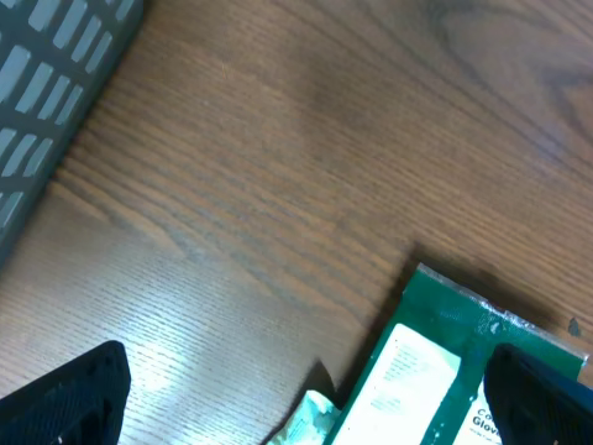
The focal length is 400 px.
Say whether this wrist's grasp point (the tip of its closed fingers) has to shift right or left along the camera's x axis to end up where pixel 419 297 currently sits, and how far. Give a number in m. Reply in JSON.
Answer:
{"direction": "right", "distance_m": 0.087}

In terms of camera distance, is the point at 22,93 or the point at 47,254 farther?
the point at 47,254

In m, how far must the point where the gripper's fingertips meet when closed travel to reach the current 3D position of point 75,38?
0.21

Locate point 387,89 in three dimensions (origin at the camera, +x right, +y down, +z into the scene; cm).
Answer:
(7.0, -10.3, 30.9)

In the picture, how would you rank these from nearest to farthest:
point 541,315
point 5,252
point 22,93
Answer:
point 22,93 < point 5,252 < point 541,315

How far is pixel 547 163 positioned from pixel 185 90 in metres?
0.29

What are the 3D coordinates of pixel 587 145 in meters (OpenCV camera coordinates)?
(0.240, -0.064, 0.323)

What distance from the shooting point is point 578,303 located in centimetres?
32.7

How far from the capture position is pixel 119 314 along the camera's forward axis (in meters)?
0.30

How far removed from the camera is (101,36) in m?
0.23

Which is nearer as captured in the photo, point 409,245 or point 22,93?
point 22,93

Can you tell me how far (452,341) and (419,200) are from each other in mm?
107

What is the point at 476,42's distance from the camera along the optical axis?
0.31 meters

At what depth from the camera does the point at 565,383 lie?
0.233ft

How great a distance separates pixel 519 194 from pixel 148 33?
0.31 metres

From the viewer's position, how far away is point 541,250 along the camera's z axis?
1.058 feet

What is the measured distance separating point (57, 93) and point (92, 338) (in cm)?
17.6

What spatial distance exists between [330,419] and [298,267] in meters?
0.12

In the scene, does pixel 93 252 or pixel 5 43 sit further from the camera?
pixel 93 252

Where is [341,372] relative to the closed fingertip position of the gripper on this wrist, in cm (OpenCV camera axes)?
(3.4, 8.4, 21.8)

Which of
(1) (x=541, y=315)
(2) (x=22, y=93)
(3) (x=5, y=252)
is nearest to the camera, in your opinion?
(2) (x=22, y=93)

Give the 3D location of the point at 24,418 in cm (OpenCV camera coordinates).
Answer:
(-4.3, 3.1, 6.3)

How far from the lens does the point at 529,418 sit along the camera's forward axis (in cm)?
7.8

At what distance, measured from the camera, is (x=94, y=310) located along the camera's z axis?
0.979 ft

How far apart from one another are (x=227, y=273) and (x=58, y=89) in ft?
0.53

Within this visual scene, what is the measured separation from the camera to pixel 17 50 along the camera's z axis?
17.3 cm

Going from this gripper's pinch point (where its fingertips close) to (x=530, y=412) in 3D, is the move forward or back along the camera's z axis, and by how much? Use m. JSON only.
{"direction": "back", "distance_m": 0.019}
